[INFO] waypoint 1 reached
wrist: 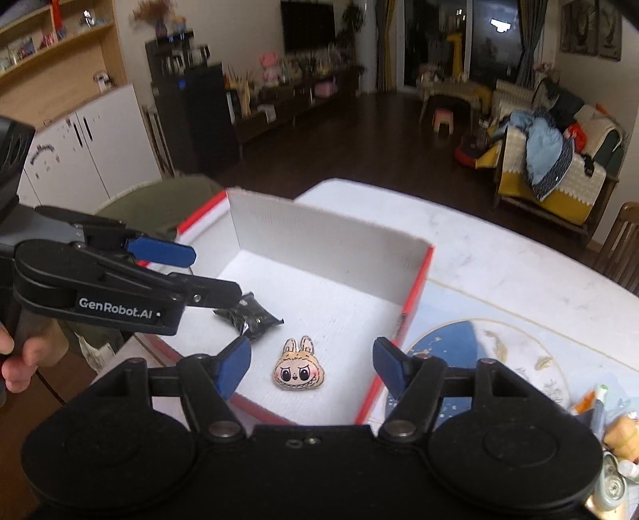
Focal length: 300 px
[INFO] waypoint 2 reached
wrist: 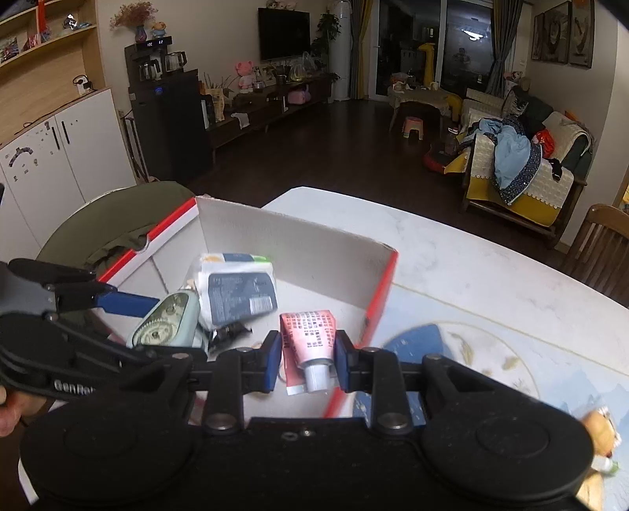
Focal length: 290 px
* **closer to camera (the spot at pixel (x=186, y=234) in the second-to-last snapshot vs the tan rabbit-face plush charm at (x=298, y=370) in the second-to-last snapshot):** The tan rabbit-face plush charm at (x=298, y=370) in the second-to-last snapshot
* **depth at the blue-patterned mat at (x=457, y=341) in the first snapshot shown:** 33.0cm
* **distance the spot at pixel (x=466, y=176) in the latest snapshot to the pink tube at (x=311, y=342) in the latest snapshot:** 195.5cm
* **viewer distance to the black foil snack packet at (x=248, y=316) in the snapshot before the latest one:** 33.7cm
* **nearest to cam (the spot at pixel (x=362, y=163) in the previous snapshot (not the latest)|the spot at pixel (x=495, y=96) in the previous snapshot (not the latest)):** The spot at pixel (x=362, y=163) in the previous snapshot (not the latest)
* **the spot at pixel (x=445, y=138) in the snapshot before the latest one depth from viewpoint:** 253.6cm
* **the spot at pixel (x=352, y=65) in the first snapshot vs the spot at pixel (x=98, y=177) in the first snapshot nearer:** The spot at pixel (x=98, y=177) in the first snapshot
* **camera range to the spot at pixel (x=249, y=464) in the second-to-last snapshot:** 4.7cm
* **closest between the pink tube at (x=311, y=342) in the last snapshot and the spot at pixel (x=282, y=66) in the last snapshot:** The pink tube at (x=311, y=342) in the last snapshot
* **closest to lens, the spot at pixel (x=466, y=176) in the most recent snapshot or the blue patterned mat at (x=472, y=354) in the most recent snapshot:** The blue patterned mat at (x=472, y=354) in the most recent snapshot
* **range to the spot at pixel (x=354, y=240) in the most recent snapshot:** 31.5cm
